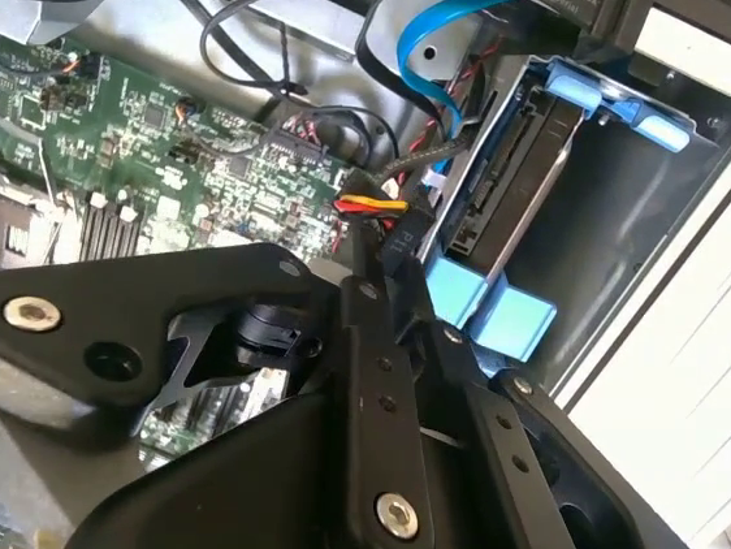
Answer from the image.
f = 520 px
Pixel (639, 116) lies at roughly 16.4 cm from the camera.
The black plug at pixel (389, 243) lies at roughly 14.8 cm from the camera.
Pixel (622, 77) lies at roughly 16.3 cm from the camera.
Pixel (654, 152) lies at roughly 20.7 cm from the camera.
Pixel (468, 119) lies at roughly 20.1 cm from the camera.
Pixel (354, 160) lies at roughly 32.0 cm from the camera.
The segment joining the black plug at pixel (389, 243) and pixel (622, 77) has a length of 9.3 cm.
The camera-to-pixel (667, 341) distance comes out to 37.1 cm.
